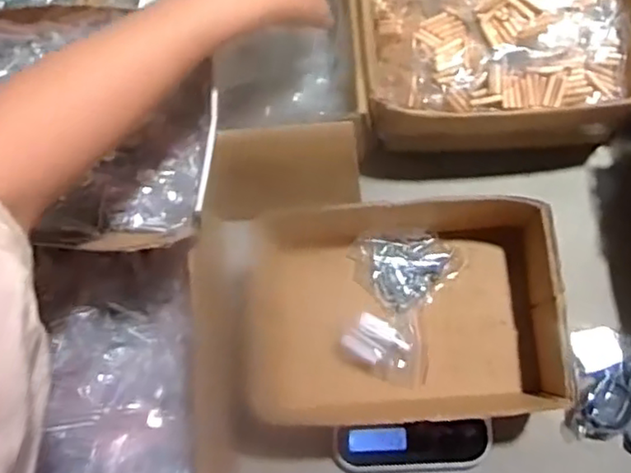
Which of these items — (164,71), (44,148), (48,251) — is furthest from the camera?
(48,251)

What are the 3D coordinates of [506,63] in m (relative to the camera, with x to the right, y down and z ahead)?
(0.175, -0.158, 0.551)

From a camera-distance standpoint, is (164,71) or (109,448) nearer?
(164,71)

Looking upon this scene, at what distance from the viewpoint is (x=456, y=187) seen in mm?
674

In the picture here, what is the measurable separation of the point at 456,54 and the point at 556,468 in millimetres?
409

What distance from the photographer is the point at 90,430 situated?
0.594m

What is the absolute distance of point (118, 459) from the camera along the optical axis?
1.959ft

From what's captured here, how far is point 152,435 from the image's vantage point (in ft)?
1.992

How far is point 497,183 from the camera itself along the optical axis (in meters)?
0.682

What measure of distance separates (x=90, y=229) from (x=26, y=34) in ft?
0.566

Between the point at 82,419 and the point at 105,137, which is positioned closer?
the point at 105,137

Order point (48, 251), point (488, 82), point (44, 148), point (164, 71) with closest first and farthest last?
point (44, 148), point (164, 71), point (488, 82), point (48, 251)

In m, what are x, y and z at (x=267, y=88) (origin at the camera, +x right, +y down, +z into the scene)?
(-0.047, -0.148, 0.627)

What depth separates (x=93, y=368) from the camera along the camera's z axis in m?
0.606

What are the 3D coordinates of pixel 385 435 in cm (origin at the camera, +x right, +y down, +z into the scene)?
(6.7, 18.2, 59.7)

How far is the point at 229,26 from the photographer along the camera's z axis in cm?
43.9

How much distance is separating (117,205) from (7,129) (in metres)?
0.175

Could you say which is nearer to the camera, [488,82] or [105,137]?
[105,137]

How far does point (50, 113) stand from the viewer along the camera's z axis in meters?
0.368

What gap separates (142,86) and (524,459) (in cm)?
49.6

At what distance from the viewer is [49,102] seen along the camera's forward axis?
36.9 centimetres

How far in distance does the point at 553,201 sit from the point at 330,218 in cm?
24.9

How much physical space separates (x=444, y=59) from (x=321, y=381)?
1.030 feet
